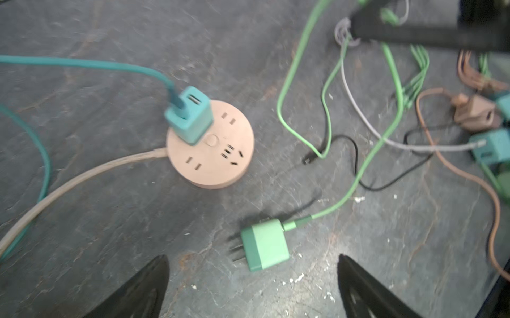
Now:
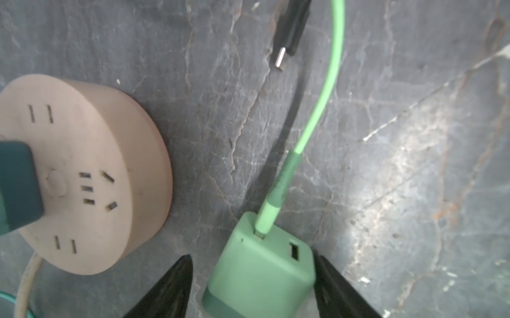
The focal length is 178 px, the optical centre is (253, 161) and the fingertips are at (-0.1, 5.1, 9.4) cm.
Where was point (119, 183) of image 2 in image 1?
[244, 159]
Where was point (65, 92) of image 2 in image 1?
[245, 121]
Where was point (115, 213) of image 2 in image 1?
[234, 167]
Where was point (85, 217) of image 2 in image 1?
[216, 159]
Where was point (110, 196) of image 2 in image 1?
[237, 160]
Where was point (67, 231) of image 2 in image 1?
[200, 158]
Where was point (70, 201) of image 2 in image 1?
[213, 150]
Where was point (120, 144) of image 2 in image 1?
[253, 148]
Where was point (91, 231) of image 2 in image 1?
[215, 166]
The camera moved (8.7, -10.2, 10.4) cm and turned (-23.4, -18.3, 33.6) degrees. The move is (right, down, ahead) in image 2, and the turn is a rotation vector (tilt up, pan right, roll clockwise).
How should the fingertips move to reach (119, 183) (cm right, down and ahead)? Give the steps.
In image 1: (244, 159)
Lens distortion: small
Corrected for the turn = (244, 159) rotated by (23.4, 18.3, -33.6) degrees = (279, 73)
Shift in x = 279 - 119 = 160 px
Pixels from centre = 279 - 253 = 26 px
Depth = (focal length * move right - pixels from centre * move ahead) / shift = (178 * 8.7 - 26 * 10.4) / 160 = (1548.6 - 270.4) / 160 = 1278.2 / 160 = 8.0 cm
Right of the camera = (x - centre x) * depth / focal length = (119 - 253) * 8.0 / 178 = -6.0 cm
Down from the camera = (y - centre y) * depth / focal length = (183 - 161) * 8.0 / 178 = 1.0 cm
From the fingertips = (right, down, depth) - fingertips = (-6.0, 1.0, 8.0) - (-0.1, 5.1, 9.4) = (-5.9, -4.1, -1.4) cm
Would the fingertips close on that exact spot? no
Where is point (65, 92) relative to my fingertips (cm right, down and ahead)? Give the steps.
In image 1: (245, 121)
Lens distortion: small
Corrected for the turn = (245, 121) rotated by (23.4, 18.3, -33.6) degrees = (254, 31)
Shift in x = 254 - 65 = 189 px
Pixels from centre = 254 - 253 = 1 px
Depth = (focal length * move right - pixels from centre * move ahead) / shift = (178 * 8.7 - 1 * 10.4) / 189 = (1548.6 - 10.4) / 189 = 1538.2 / 189 = 8.1 cm
Right of the camera: about -8.5 cm
Down from the camera: about -2.9 cm
From the fingertips = (right, down, depth) - fingertips = (-8.5, -2.9, 8.1) - (-0.1, 5.1, 9.4) = (-8.4, -8.0, -1.3) cm
Would the fingertips close on that exact spot? no
